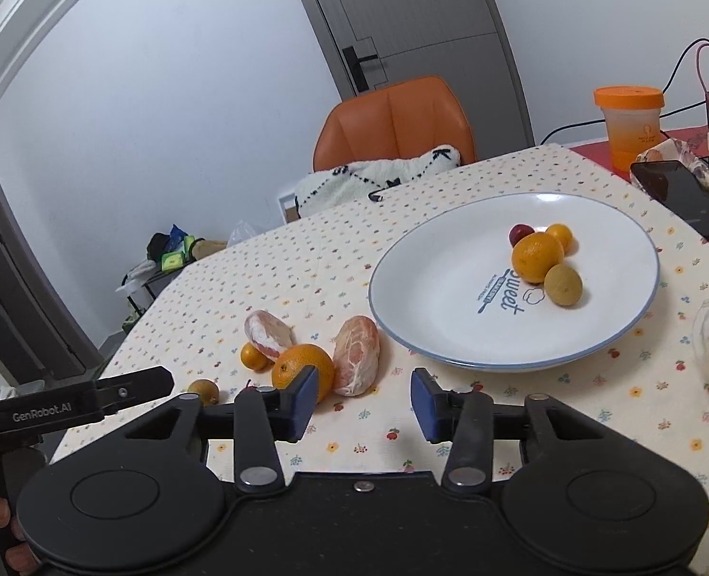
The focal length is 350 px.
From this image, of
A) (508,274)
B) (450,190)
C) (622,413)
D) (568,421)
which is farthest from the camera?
(450,190)

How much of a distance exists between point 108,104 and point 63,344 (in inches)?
73.38

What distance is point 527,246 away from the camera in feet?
0.74

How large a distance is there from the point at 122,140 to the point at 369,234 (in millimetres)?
1976

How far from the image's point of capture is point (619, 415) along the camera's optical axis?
0.14 meters

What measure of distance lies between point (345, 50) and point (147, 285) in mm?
1715

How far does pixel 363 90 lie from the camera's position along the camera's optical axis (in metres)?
1.50

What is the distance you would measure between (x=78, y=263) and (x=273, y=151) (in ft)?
5.73

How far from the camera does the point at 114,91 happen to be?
4.755 ft

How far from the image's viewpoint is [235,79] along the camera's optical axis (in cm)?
148.0

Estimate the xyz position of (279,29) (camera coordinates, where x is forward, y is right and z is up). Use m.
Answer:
(1.346, -0.368, 1.234)

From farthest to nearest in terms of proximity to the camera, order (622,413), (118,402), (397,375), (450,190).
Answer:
1. (450,190)
2. (397,375)
3. (118,402)
4. (622,413)

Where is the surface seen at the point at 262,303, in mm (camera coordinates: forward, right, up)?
(386, -102, -17)

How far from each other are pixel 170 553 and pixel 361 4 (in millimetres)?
1832

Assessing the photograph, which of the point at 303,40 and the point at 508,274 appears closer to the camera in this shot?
the point at 508,274

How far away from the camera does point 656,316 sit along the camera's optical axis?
0.17 m

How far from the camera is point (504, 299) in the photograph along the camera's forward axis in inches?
9.40

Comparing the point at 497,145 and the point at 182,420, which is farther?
the point at 497,145

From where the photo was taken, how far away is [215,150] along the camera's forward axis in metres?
1.67

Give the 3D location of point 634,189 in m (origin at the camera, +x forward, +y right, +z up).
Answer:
(0.271, 0.286, 0.102)

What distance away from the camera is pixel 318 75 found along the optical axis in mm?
1478

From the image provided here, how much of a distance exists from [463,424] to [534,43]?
1635 mm

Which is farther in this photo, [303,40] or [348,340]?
[303,40]
